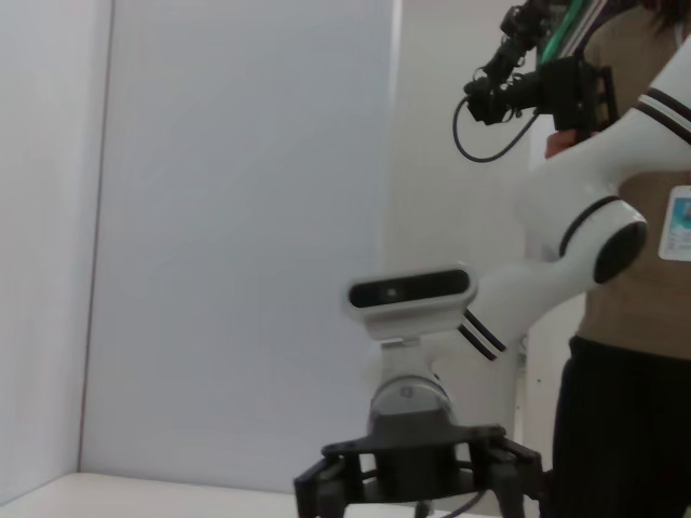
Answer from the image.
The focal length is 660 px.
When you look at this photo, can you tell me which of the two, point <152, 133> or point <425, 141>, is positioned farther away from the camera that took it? point <425, 141>
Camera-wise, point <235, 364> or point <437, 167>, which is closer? point <235, 364>
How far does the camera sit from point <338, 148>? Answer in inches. 34.6 in
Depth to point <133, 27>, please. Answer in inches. 35.8 in
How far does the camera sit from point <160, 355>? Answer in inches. 35.7 in
